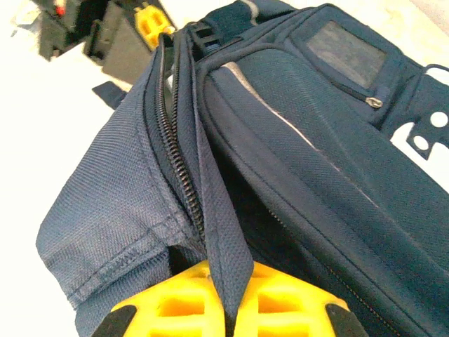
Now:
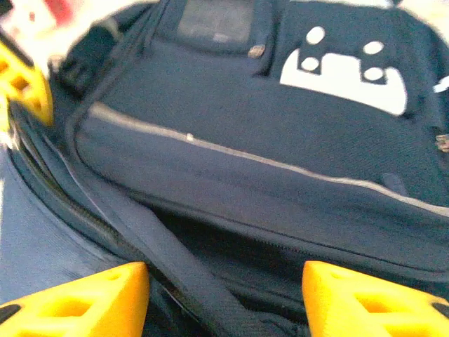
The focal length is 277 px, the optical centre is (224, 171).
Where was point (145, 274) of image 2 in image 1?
on the gripper
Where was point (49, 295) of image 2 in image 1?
on the gripper
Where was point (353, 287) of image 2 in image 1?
on the gripper
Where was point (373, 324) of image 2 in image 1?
on the gripper
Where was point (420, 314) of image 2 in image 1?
on the gripper
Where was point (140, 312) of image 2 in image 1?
on the gripper
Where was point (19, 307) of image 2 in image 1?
on the gripper
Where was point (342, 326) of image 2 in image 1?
on the gripper
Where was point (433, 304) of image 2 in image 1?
on the gripper
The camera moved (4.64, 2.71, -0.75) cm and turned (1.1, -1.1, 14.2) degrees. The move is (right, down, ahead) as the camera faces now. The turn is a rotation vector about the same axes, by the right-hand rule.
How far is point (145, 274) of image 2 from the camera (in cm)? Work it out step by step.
Match in image 1: it moves with the camera, so can't triangulate
Depth ≈ 9.0 cm
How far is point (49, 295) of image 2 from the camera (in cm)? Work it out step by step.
Match in image 1: it moves with the camera, so can't triangulate
Depth ≈ 6.8 cm
